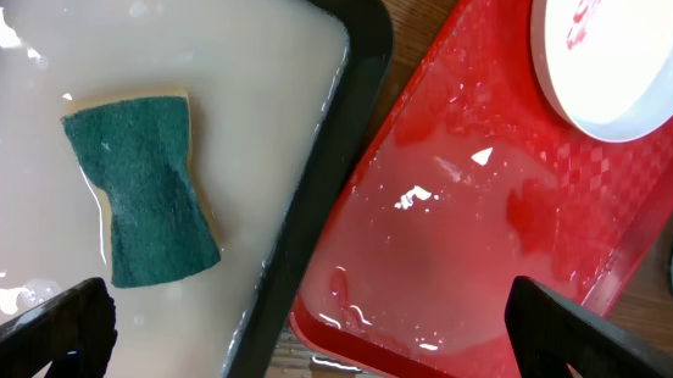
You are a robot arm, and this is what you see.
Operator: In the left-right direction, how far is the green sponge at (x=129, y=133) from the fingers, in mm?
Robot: 82 millimeters to the left
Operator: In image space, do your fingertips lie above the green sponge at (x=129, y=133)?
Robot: no
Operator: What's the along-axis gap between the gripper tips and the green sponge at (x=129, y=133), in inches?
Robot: 3.7 inches
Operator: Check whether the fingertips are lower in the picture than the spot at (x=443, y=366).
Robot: no
